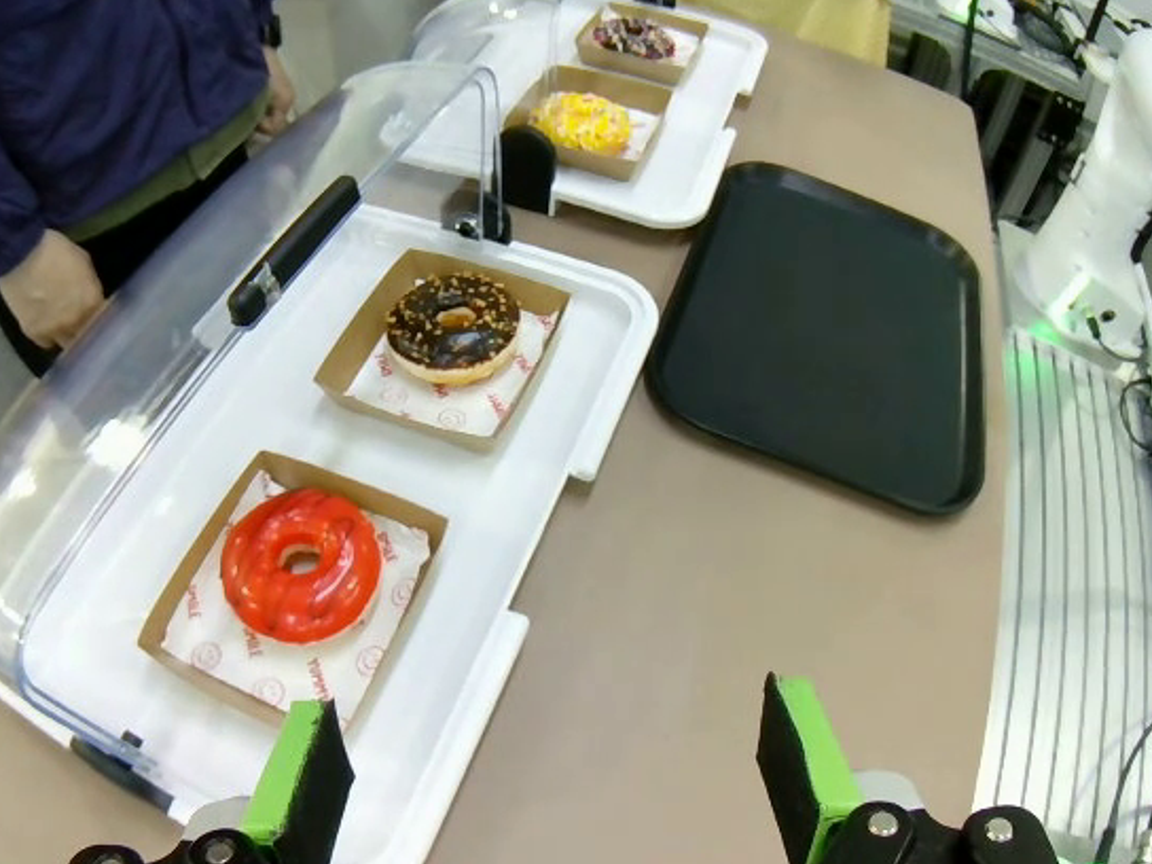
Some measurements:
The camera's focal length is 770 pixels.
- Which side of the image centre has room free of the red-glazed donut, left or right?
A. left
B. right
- B.
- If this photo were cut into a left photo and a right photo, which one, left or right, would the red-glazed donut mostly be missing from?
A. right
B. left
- A.
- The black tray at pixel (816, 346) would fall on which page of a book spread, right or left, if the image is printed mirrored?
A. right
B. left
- B.
